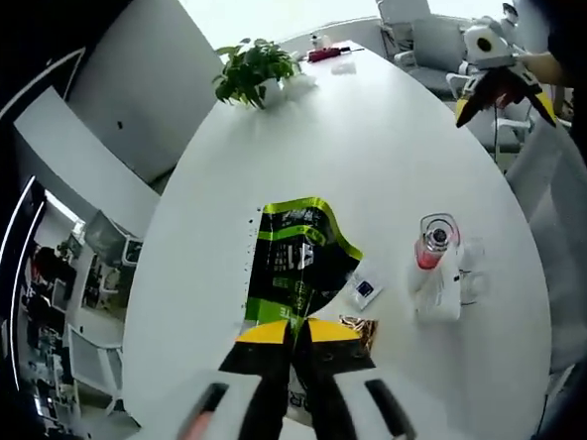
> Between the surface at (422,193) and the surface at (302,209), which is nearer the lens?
surface at (302,209)
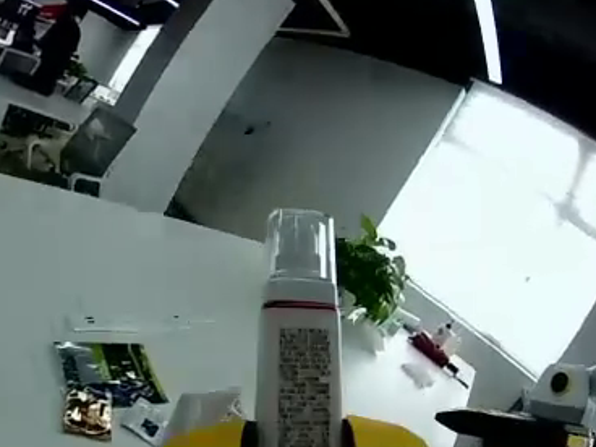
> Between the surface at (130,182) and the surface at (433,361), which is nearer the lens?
surface at (433,361)
